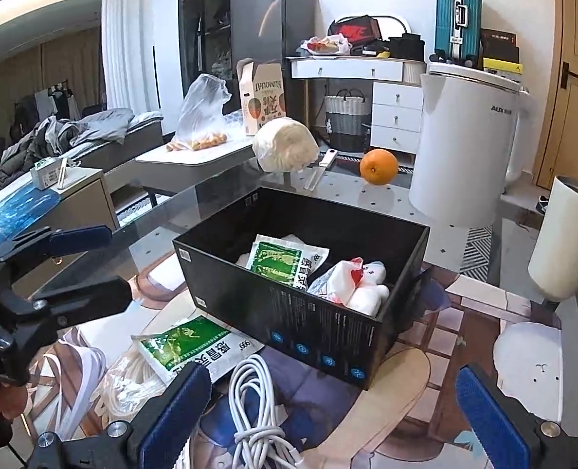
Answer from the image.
Question: Assess if the red-and-white packet at pixel x=337, y=280 is at a larger distance from the camera than the white bin at pixel x=463, y=146.
Answer: No.

Question: Measure the white plush toy at pixel x=369, y=287 to the green packet at pixel x=283, y=260, straight line.
Answer: 8.2 centimeters or so.

Question: How far from the black box at pixel x=320, y=331 is the white bin at pixel x=463, y=146?
Answer: Looks like 30.9 centimeters.

Question: What's the camera's distance to the cream tumbler at pixel x=570, y=238?
Answer: It's about 19.3 centimeters away.

Question: When you look at this picture and think about how far things are from the camera, which would you say is nearer, the white plush toy at pixel x=369, y=287 or the white cabbage-like ball at pixel x=286, y=144?
Answer: The white plush toy is nearer.

Question: For this image, determine the depth of the green packet at pixel x=283, y=260.
Answer: Approximately 26.5 centimeters.

Question: The point at x=236, y=38 further away than the point at x=517, y=344?
Answer: Yes.

